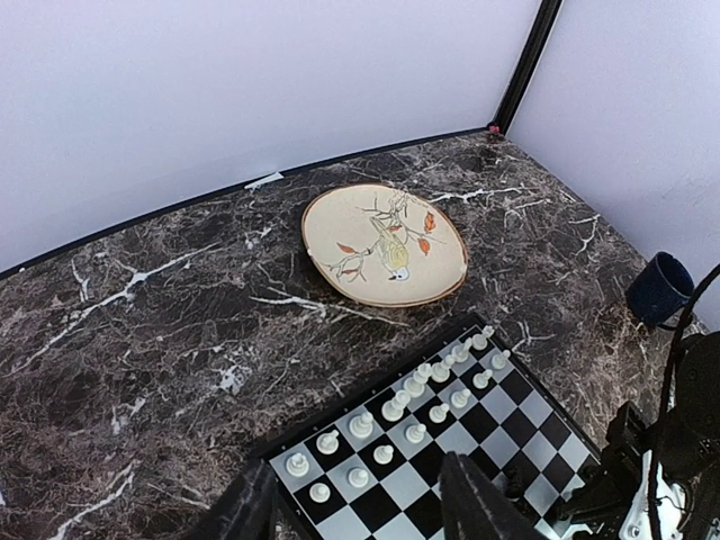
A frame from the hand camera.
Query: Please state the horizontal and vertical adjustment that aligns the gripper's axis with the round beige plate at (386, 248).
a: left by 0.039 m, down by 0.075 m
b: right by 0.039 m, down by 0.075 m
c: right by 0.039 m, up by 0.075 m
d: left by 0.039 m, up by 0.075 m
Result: b
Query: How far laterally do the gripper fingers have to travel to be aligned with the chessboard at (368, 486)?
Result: right by 0.011 m
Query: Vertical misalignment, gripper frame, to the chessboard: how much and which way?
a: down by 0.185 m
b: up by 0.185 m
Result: a
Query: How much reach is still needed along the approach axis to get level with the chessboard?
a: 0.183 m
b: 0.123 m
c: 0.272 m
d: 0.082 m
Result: b
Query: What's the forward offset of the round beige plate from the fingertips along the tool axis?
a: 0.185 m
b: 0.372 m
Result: b
